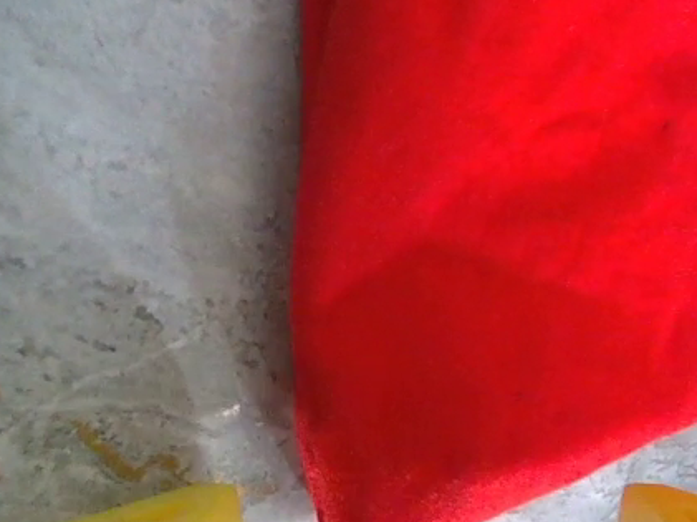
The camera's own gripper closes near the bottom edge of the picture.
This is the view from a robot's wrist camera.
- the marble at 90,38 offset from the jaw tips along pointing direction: 0.006 m
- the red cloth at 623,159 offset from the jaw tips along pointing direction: 0.051 m
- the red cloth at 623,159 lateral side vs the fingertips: Right
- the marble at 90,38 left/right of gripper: Left
